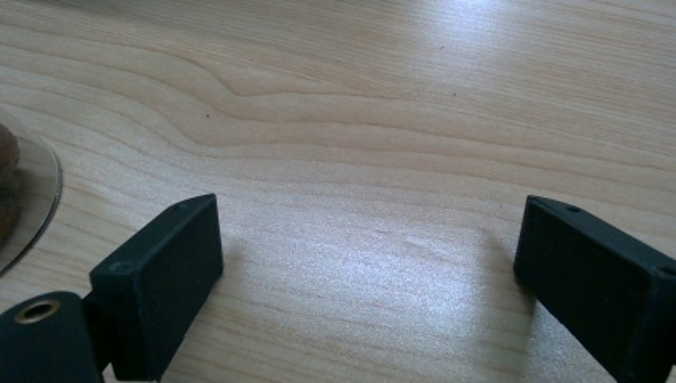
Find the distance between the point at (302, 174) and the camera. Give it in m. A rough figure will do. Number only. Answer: 0.12
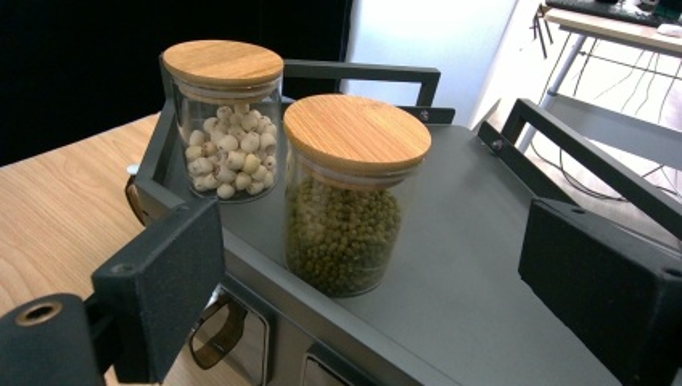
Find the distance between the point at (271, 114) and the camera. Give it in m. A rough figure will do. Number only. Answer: 0.21
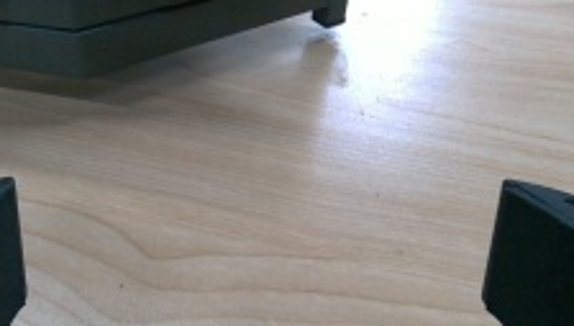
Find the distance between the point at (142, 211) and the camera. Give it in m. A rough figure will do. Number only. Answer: 0.19
